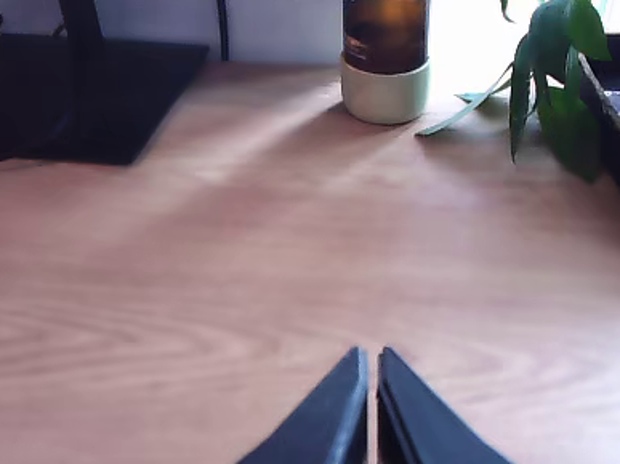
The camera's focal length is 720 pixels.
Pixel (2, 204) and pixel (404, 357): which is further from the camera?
pixel (2, 204)

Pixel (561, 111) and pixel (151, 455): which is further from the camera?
pixel (561, 111)

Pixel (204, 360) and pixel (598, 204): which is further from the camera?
pixel (598, 204)

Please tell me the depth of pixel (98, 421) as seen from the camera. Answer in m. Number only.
0.313

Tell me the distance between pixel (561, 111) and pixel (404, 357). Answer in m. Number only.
0.213

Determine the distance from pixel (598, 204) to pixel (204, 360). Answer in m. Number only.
0.245

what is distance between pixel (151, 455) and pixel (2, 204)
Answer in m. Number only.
0.215

